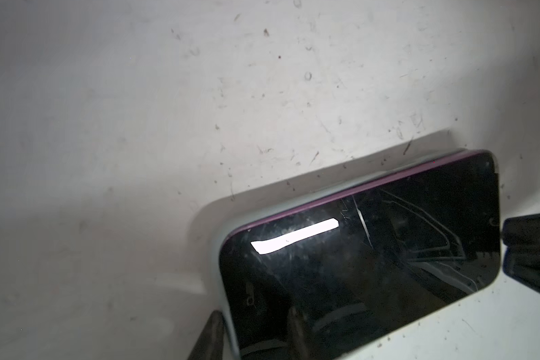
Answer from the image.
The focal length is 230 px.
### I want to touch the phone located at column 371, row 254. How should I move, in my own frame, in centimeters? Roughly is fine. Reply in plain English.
5 cm to the right, 2 cm up and 2 cm forward to reach the phone located at column 371, row 254.

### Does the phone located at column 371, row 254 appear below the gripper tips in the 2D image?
No.

